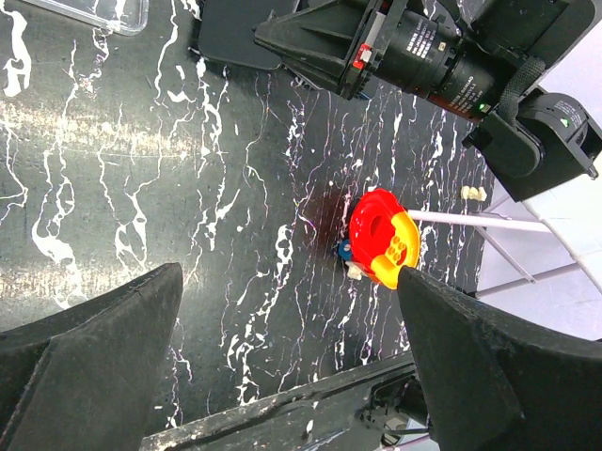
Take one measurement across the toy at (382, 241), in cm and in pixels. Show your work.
True span ≈ 9.7 cm
Edge pixels: (366, 274), (400, 206)
Span in the image = √((400 − 366)² + (274 − 206)²) = 76 px
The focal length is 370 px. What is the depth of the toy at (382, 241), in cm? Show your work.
Depth = focal length × true span ÷ span in the image = 370 × 9.7 ÷ 76 = 47.2 cm
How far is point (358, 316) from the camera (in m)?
0.521
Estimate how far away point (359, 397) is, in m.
0.556
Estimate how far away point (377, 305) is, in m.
0.549
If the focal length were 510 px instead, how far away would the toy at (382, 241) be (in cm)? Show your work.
Depth = focal length × true span ÷ span in the image = 510 × 9.7 ÷ 76 = 65.1 cm
